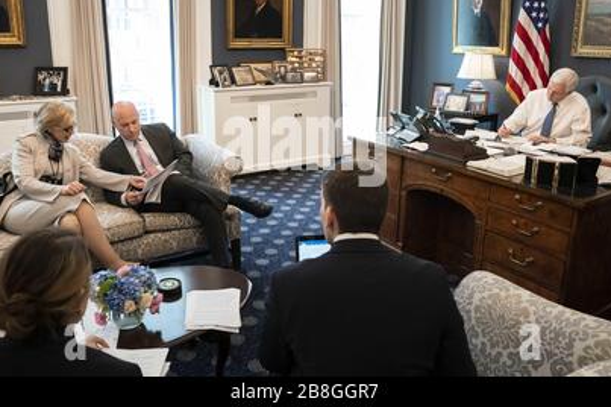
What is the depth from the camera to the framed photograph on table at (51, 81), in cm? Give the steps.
Edge pixels: (34, 81), (68, 81)
Actual size across the line of sight ≈ 29.0 cm
Size in pixels = 68 − 34 = 34 px
Focal length ≈ 530 px
Depth = focal length × actual size / size in pixels = 530 × 29.0 / 34 = 452.1 cm
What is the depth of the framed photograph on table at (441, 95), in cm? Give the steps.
Edge pixels: (439, 83), (439, 108)
Actual size across the line of sight ≈ 29.5 cm
Size in pixels = 108 − 83 = 25 px
Depth = focal length × actual size / size in pixels = 530 × 29.5 / 25 = 625.4 cm
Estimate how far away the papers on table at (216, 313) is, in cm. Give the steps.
Edge pixels: (185, 310), (240, 310)
Actual size across the line of sight ≈ 22.3 cm
Size in pixels = 240 − 185 = 55 px
Depth = focal length × actual size / size in pixels = 530 × 22.3 / 55 = 214.9 cm
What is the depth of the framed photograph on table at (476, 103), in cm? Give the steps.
Edge pixels: (476, 89), (476, 115)
Actual size across the line of sight ≈ 27.5 cm
Size in pixels = 115 − 89 = 26 px
Depth = focal length × actual size / size in pixels = 530 × 27.5 / 26 = 560.6 cm
